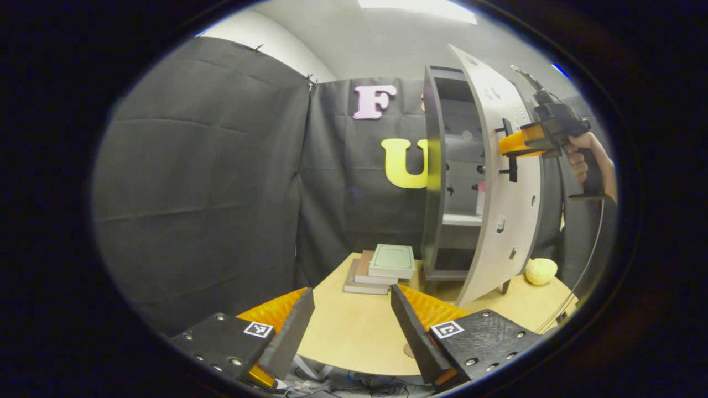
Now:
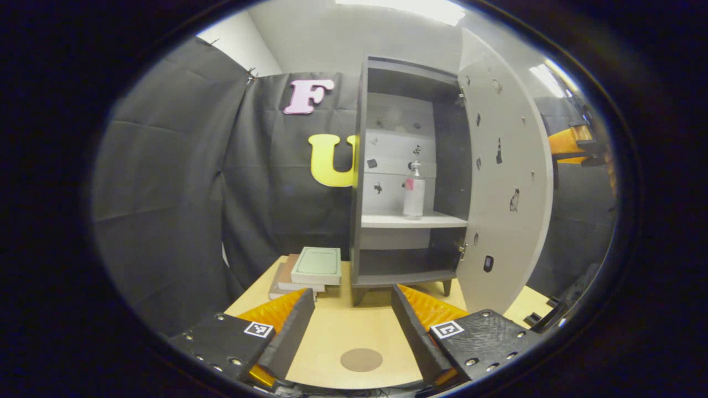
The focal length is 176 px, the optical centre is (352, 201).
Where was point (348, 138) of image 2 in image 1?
[418, 142]
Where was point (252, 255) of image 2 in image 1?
[325, 251]
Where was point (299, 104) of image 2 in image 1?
[367, 109]
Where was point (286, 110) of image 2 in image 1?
[355, 115]
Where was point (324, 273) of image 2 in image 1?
[400, 268]
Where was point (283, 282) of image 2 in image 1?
[360, 275]
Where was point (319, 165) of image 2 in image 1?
[392, 167]
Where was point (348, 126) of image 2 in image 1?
[417, 131]
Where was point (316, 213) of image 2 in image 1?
[391, 213]
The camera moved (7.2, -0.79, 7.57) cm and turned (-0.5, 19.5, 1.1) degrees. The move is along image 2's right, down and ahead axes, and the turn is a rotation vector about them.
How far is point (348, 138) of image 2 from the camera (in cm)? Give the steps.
Same point in image 1: (418, 142)
Lens distortion: too large to triangulate
Depth by eye: about 93.1 cm
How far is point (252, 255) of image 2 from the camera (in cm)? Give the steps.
Same point in image 1: (325, 251)
Lens distortion: too large to triangulate
Depth by eye: about 88.3 cm
